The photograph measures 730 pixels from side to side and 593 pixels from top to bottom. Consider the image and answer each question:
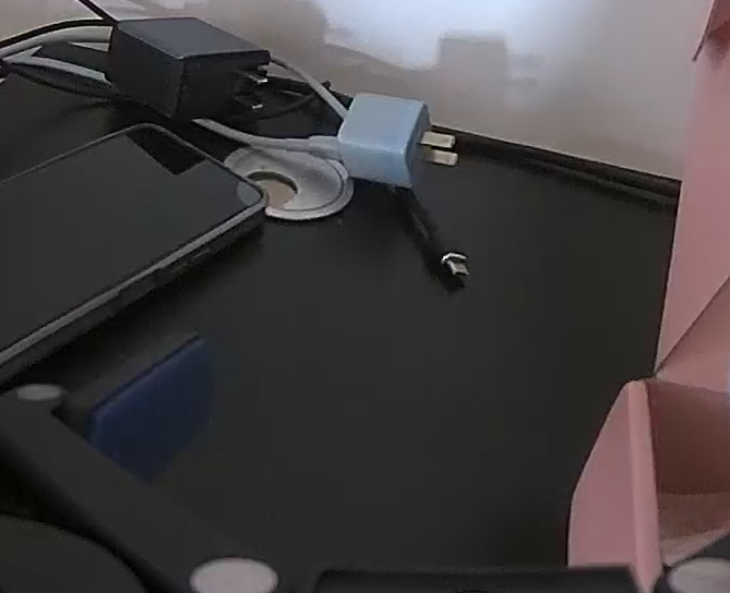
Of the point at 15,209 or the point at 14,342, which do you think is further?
the point at 15,209

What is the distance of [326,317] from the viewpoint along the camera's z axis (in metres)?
0.30

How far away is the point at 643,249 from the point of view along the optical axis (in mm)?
368

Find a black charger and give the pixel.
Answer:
(181, 64)

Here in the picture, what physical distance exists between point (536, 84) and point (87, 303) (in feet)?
0.91

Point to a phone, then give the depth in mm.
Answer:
(45,253), 273 mm

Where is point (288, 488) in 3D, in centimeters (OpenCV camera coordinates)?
(-2.3, 5.8, 23.8)

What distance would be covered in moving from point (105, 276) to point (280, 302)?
66 mm

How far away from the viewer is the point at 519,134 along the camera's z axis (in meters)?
0.45

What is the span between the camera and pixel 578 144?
1.451 feet

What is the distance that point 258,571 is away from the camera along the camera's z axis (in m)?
0.06

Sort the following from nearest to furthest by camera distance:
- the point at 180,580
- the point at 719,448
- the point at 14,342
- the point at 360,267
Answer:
the point at 180,580 → the point at 719,448 → the point at 14,342 → the point at 360,267

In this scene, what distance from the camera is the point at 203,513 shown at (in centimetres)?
22.5

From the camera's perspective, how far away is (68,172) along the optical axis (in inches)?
12.31

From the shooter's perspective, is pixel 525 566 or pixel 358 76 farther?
pixel 358 76

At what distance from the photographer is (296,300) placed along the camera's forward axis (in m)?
0.30

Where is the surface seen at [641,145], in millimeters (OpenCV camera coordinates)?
(156, -84, 438)

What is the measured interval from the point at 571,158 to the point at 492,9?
0.294 ft

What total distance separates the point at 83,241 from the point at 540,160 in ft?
0.77
